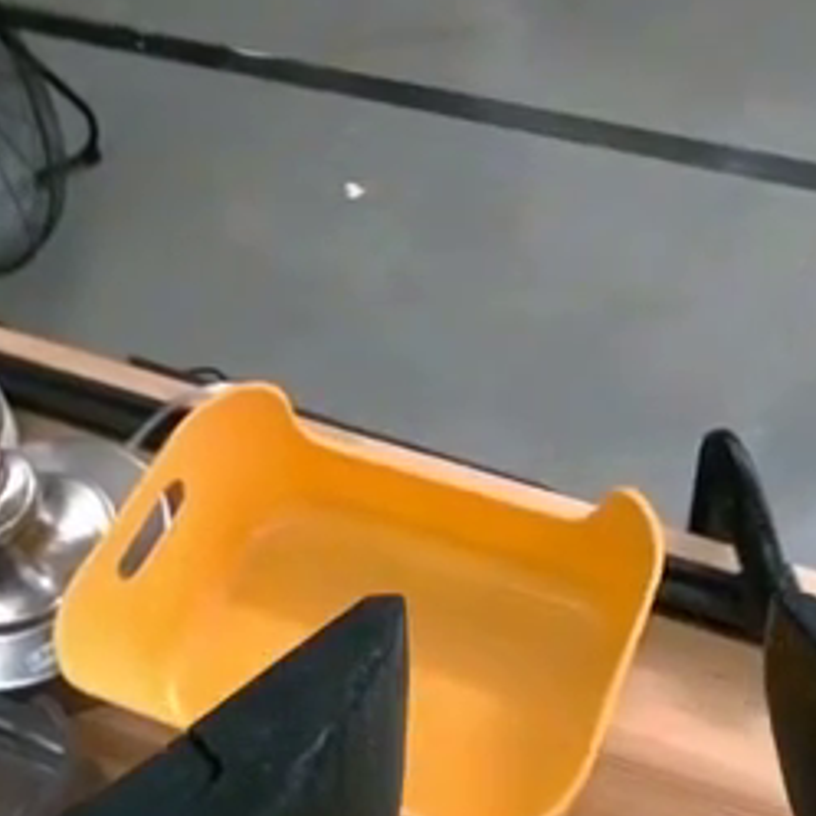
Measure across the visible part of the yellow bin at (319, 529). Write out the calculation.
Actual size ~ 20.8 cm
Edge pixels: (132, 498), (614, 698)
Size in the image = sqrt((614 - 132)**2 + (698 - 498)**2) = 522 px
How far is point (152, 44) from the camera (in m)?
2.28
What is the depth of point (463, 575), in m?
0.47
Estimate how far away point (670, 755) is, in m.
0.42
